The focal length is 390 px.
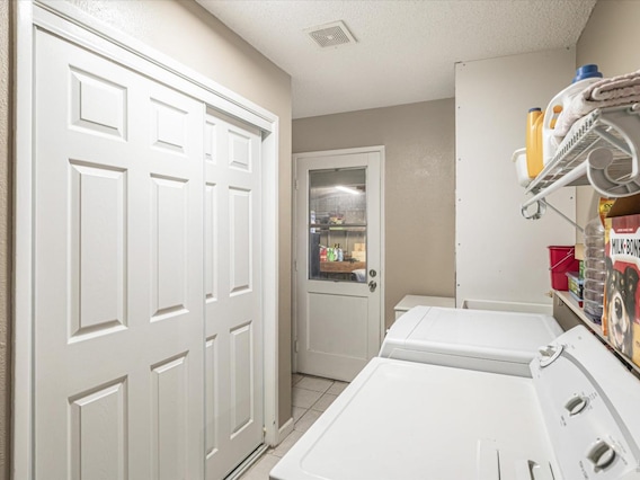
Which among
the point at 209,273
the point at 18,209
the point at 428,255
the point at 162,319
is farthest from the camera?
the point at 428,255

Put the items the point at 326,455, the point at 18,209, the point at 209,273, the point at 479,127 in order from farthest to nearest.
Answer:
the point at 479,127 > the point at 209,273 > the point at 18,209 > the point at 326,455

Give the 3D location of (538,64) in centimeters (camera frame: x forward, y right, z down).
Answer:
(228, 126, -101)

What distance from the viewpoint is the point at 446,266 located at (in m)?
3.19

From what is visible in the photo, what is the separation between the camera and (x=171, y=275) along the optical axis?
1.71m

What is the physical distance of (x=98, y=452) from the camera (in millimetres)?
1409

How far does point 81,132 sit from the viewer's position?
1320 mm

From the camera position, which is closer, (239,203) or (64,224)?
(64,224)

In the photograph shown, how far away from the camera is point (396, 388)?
1.19m

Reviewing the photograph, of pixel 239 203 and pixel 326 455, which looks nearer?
pixel 326 455

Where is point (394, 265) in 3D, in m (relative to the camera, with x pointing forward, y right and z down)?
(3.38, 0.65, 0.22)

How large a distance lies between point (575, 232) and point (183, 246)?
210cm

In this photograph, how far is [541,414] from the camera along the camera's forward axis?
1016mm

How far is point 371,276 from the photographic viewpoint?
3.48 metres

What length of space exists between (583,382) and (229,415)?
1778 millimetres

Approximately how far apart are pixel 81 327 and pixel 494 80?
248 cm

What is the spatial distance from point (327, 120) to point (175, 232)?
2.28m

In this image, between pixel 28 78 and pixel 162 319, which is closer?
pixel 28 78

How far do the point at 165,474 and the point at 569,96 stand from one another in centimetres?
202

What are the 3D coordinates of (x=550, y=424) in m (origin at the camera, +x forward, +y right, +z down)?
(0.92, 0.54, 0.43)

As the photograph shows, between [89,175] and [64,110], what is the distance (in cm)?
22

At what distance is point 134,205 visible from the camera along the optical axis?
4.99 feet

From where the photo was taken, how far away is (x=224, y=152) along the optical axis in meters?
2.10
